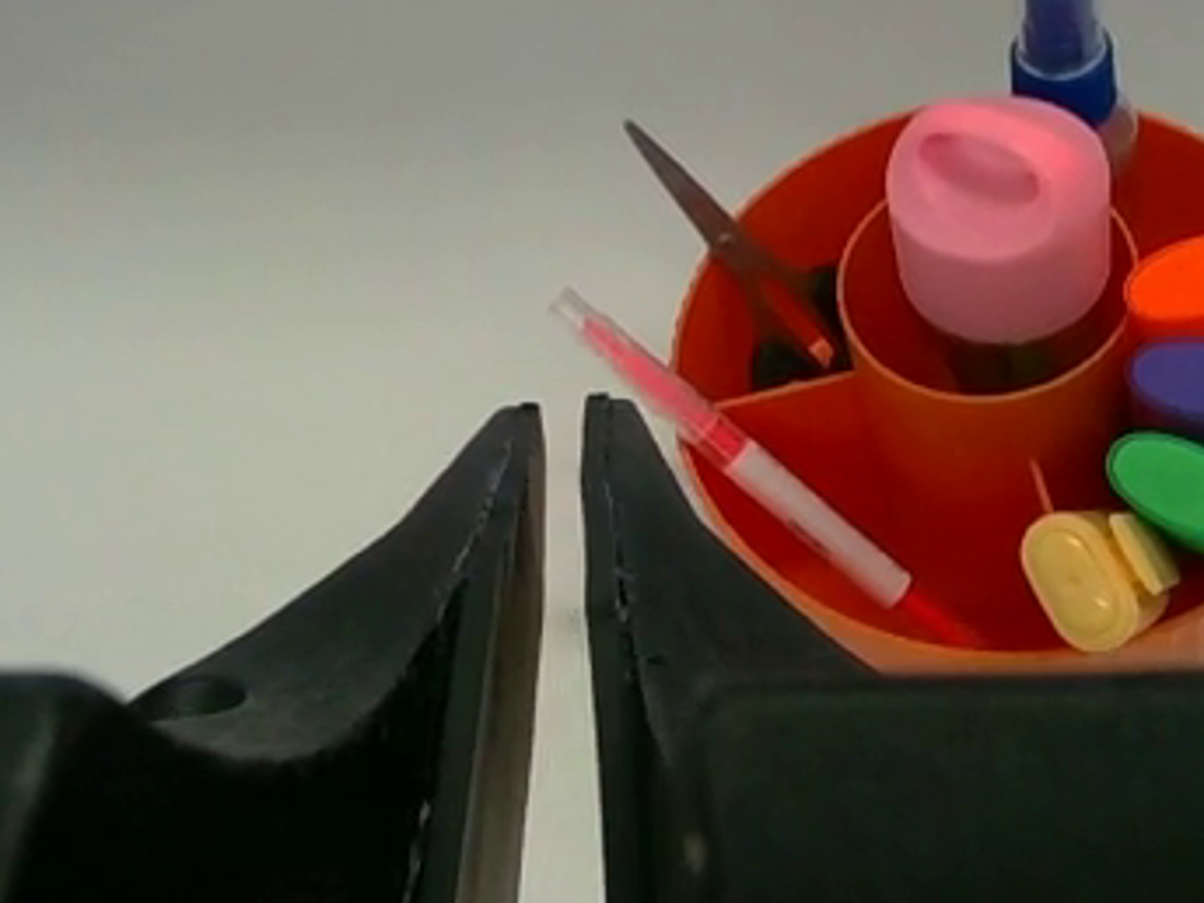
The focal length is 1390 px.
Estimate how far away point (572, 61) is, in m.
0.546
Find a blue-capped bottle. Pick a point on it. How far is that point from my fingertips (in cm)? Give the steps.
Where the fingertips would meet: at (563, 434), depth ≈ 14.9 cm
Blue-capped bottle: at (1062, 54), depth ≈ 28.7 cm
Forward = object depth - fingertip depth = 28.7 - 14.9 = 13.8 cm
Right of the fingertips ≈ 9.9 cm
Down from the fingertips ≈ -6.1 cm
Distance = sqrt(forward^2 + right^2 + down^2) = sqrt(13.8^2 + 9.9^2 + (-6.1)^2) = 18.0 cm
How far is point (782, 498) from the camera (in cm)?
30.3
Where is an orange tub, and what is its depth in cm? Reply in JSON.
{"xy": [943, 474], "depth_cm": 29.0}
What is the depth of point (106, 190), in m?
0.579
